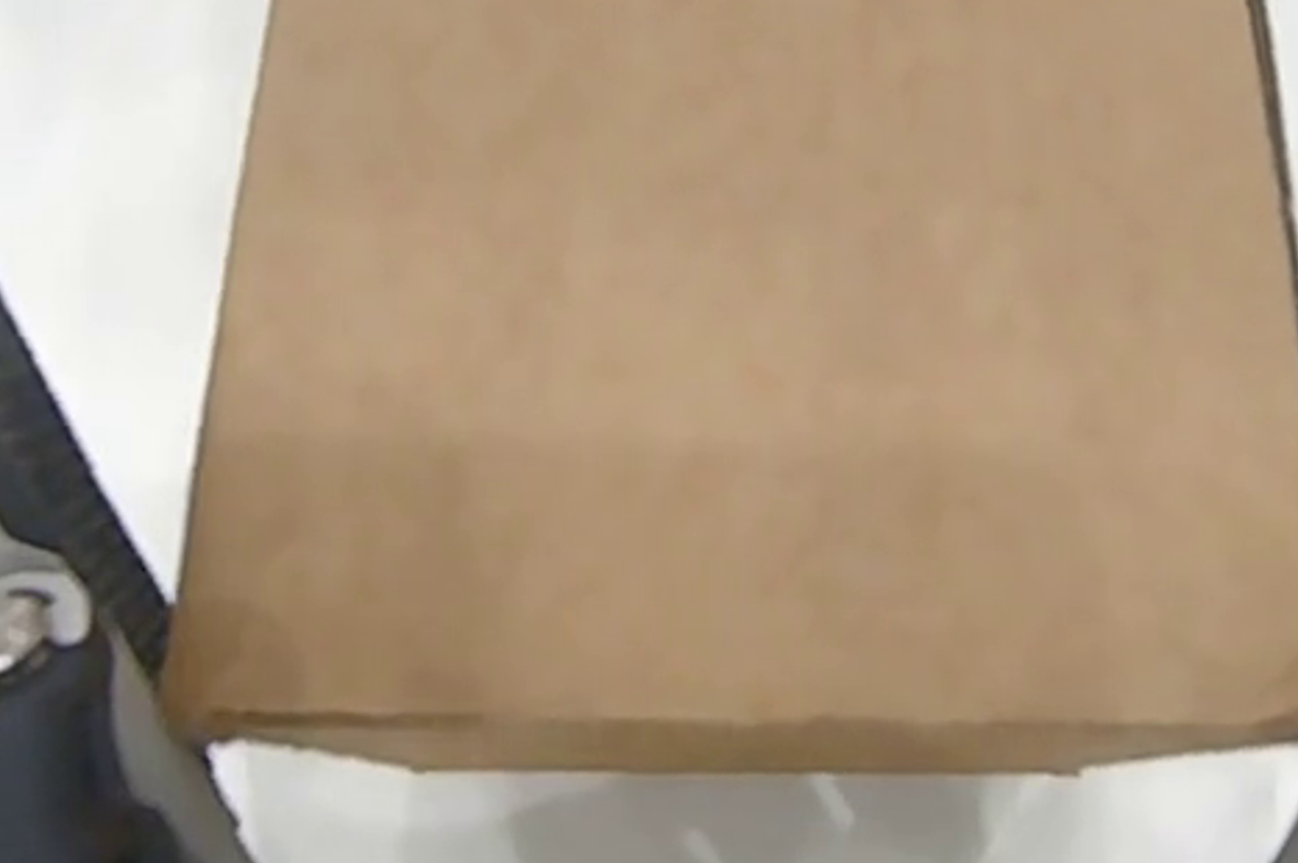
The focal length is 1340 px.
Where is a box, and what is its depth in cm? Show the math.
Pixel: (764, 282)
Edges: (243, 169), (1282, 181)
Apparent size = √((1282 − 243)² + (181 − 169)²) = 1039 px
True size ≈ 8.2 cm
Distance from the camera = focal length × true size ÷ apparent size = 1340 × 8.2 ÷ 1039 = 10.6 cm
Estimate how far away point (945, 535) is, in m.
0.094
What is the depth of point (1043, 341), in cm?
10.0
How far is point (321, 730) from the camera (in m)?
0.089
